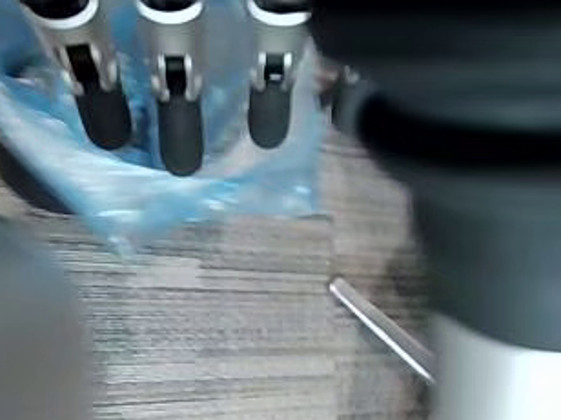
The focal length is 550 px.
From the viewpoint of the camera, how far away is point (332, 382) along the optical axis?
694 millimetres

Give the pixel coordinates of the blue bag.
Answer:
(95, 184)

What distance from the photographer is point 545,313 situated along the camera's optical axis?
10.1 cm

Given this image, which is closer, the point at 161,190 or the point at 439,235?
the point at 439,235

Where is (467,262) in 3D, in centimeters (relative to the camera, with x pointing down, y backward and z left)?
(0.9, -10.0, -3.3)

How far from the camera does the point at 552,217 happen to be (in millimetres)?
86

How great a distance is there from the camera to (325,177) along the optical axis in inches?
29.40

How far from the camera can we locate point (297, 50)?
132 millimetres

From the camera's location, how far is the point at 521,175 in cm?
8.4

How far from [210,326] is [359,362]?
0.217 metres

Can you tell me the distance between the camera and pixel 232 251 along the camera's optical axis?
2.167 feet

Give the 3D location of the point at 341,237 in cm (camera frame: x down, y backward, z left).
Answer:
(3.7, -74.2, -8.1)

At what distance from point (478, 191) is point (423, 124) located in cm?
1.3

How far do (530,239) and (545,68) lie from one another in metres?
0.030

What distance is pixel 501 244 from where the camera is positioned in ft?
0.306

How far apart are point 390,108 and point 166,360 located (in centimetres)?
55.7

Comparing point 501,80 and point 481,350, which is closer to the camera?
point 501,80

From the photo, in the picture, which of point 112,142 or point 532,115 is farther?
point 112,142
